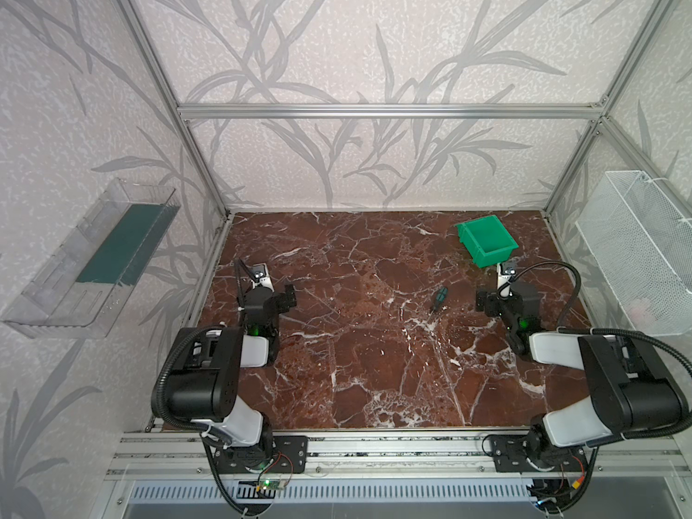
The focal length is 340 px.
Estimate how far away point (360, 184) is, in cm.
119.8
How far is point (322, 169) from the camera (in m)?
1.15
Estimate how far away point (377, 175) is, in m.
1.17
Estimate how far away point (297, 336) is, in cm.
93.6
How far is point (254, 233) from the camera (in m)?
1.18
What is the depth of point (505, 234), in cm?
107.1
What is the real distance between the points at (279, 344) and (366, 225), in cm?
55.6
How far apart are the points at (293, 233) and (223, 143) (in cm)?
35.4
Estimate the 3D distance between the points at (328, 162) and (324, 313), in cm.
48.9
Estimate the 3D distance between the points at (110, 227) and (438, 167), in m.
0.92
